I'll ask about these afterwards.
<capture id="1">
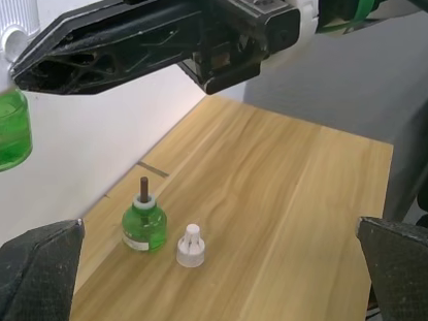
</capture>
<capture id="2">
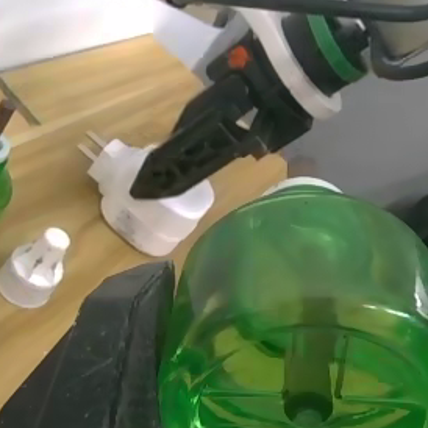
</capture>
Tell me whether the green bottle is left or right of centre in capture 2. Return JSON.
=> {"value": "right"}
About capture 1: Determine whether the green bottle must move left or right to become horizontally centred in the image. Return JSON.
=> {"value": "right"}
